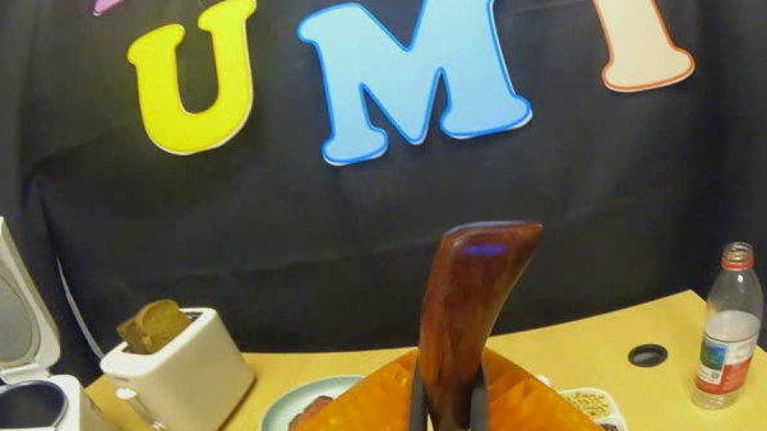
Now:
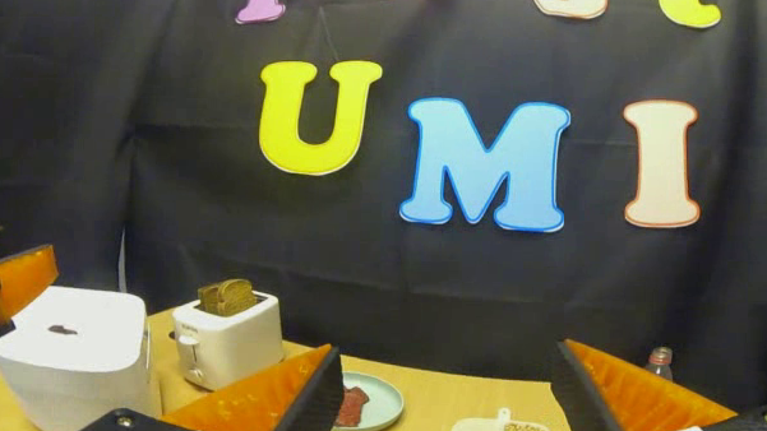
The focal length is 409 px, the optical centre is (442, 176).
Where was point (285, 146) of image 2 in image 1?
[173, 124]
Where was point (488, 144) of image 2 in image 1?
[406, 42]
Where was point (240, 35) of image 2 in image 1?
[101, 26]
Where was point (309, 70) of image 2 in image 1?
[176, 31]
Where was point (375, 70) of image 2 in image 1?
[248, 3]
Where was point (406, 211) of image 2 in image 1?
[331, 153]
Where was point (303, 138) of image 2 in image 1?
[189, 108]
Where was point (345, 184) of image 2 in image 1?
[254, 146]
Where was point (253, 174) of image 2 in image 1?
[154, 171]
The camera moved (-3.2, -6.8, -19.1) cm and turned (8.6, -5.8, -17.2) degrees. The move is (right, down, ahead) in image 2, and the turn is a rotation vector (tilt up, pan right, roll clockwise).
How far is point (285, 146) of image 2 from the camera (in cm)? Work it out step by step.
Match in image 1: (173, 124)
Lens distortion: too large to triangulate
Estimated depth ≈ 92.8 cm
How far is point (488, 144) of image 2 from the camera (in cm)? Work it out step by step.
Match in image 1: (406, 42)
Lens distortion: too large to triangulate
Estimated depth ≈ 85.4 cm
